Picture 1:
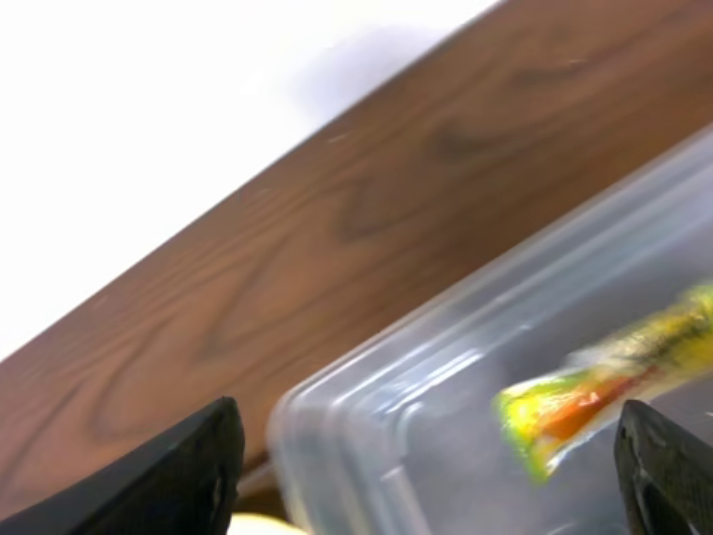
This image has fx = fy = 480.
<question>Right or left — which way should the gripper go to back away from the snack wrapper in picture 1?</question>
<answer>Left.</answer>
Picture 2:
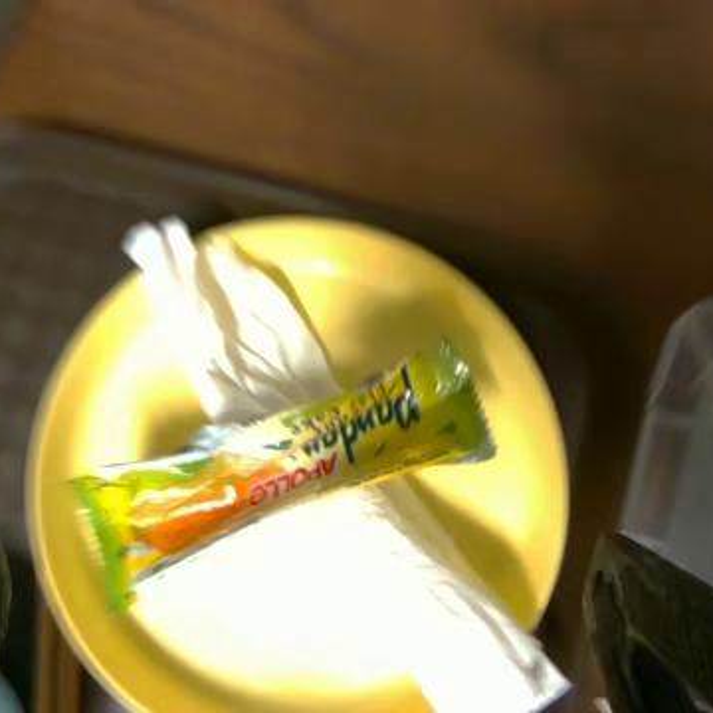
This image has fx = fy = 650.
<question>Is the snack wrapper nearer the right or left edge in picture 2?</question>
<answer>Left.</answer>
